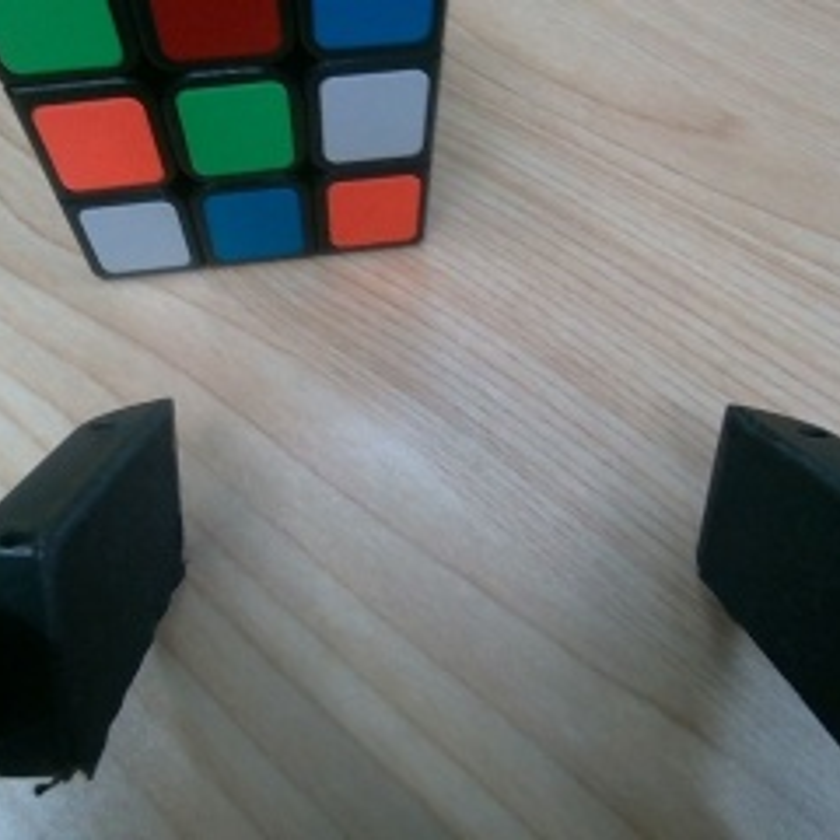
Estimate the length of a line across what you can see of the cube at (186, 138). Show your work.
Physical size ≈ 5.0 cm
Endpoints: (29, 138), (432, 138)
Apparent size = 432 − 29 = 403 px
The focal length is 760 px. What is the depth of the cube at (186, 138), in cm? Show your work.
Depth = focal length × physical size ÷ apparent size = 760 × 5.0 ÷ 403 = 9.4 cm
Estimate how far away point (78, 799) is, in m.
0.09
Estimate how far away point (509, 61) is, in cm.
15.4
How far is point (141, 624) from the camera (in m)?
0.07
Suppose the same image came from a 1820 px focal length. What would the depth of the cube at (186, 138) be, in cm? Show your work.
Depth = focal length × physical size ÷ apparent size = 1820 × 5.0 ÷ 403 = 22.6 cm
